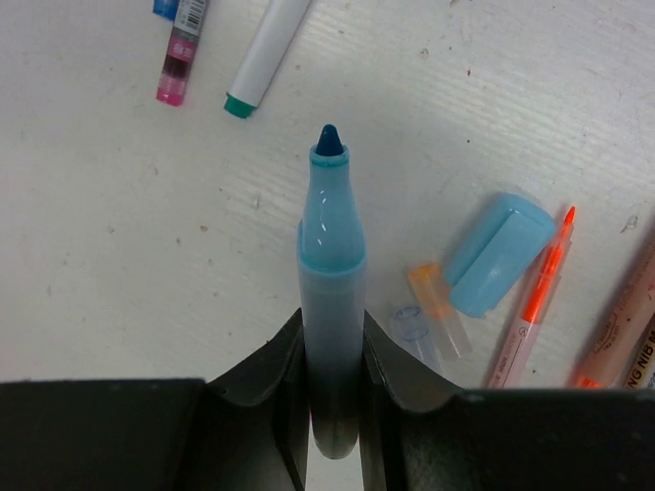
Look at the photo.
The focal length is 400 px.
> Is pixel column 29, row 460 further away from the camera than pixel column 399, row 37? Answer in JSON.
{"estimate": false}
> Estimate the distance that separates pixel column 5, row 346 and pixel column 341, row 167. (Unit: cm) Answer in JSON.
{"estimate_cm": 25.9}
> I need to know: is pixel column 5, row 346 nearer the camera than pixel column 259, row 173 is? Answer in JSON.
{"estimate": false}
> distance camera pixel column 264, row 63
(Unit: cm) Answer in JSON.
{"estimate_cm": 15.4}
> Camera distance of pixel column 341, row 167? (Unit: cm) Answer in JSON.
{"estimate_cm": 7.4}
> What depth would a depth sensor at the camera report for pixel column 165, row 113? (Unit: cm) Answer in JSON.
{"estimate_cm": 17.2}
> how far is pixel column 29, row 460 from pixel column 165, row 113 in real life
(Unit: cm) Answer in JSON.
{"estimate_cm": 16.5}
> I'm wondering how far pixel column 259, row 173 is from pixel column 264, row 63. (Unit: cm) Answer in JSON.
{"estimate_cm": 4.3}
